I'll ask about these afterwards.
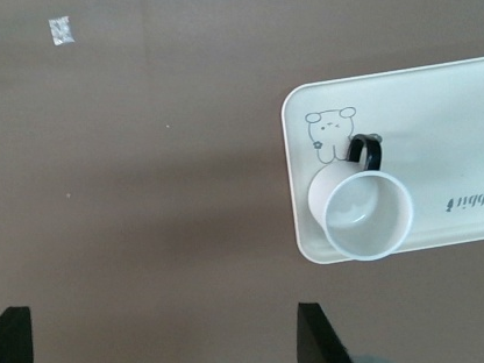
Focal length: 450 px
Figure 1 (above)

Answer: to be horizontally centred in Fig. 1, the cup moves left.
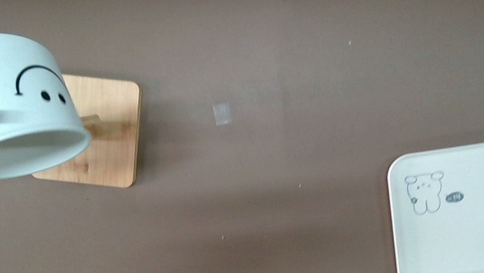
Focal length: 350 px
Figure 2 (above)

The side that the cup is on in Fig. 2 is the left.
